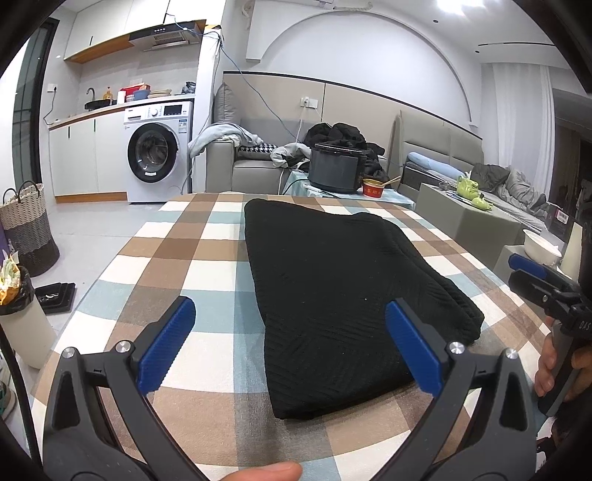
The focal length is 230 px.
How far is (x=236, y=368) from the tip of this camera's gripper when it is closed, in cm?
8.0

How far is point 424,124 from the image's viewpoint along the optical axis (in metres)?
2.419

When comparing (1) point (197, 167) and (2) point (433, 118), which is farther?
(2) point (433, 118)

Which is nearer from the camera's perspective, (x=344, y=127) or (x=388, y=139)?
(x=344, y=127)

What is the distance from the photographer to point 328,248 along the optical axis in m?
0.335

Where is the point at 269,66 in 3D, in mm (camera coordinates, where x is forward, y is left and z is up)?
(1870, 219, 1722)

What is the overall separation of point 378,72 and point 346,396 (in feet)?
9.934

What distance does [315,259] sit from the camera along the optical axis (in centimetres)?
30.5

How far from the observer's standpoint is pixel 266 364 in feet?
0.511

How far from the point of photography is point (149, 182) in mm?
1529

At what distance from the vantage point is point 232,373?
144 mm

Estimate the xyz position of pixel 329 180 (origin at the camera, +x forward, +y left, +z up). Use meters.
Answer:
(1.024, -0.177, 0.250)

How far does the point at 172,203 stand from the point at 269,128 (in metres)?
1.865

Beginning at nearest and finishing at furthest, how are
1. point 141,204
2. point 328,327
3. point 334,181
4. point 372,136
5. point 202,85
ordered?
point 328,327, point 334,181, point 202,85, point 141,204, point 372,136

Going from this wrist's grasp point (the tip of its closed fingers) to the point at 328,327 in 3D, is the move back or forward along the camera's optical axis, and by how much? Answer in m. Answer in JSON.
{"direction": "forward", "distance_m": 0.068}

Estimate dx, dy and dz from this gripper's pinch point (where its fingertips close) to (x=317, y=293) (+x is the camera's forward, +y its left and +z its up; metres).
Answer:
(0.111, -0.029, -0.029)

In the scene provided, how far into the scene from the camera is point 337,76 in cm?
204.8

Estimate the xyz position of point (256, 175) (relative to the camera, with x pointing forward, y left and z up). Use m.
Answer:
(1.511, 0.229, 0.402)

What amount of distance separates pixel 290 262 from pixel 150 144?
180.8 centimetres

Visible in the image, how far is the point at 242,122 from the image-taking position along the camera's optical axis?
1971 millimetres

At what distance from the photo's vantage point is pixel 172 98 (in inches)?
53.93

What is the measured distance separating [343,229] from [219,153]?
127.0cm

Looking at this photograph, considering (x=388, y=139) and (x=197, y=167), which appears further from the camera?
(x=388, y=139)

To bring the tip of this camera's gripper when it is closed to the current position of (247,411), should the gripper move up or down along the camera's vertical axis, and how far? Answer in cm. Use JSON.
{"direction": "down", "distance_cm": 8.4}

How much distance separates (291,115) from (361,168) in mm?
1460

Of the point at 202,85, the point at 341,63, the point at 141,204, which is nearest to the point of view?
the point at 202,85

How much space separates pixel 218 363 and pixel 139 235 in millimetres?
258
